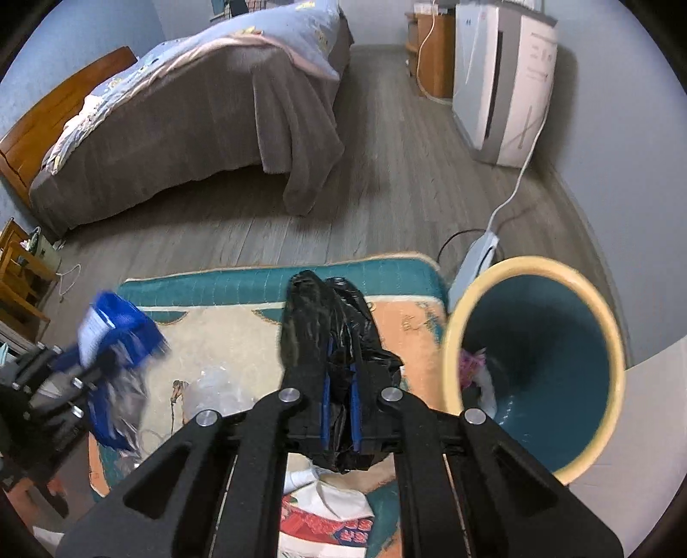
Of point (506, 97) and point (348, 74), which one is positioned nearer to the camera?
point (506, 97)

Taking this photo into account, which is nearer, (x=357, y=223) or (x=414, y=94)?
(x=357, y=223)

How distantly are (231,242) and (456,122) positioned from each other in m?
0.999

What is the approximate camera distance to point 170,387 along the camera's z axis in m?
0.265

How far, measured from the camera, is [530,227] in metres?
0.591

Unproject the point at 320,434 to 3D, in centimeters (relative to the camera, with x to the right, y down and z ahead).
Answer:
(-0.5, 4.2, 6.3)

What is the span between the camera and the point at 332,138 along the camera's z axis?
674 millimetres

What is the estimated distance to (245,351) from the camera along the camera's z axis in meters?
0.277

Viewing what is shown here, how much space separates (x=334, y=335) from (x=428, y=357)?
0.490 ft

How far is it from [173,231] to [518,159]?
1.226 metres

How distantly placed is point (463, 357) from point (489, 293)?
0.709 feet

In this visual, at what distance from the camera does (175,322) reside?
0.305 m

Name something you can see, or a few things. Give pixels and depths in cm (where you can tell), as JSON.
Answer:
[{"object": "crumpled clear plastic bag", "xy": [214, 393]}, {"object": "quilted rug", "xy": [240, 309], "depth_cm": 30.0}, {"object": "round waste bin", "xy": [601, 374]}, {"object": "crumpled black plastic bag", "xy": [330, 326], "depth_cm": 13.7}, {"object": "wide bed", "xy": [180, 129], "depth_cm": 53.3}, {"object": "red-and-white printed paper packet", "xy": [326, 522]}]

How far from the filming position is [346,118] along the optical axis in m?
1.009

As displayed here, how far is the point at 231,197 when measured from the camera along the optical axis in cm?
80.2

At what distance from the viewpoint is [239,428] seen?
0.224ft

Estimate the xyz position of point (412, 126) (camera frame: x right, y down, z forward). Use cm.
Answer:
(29.6, -62.5, 91.2)

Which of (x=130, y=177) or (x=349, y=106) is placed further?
(x=349, y=106)
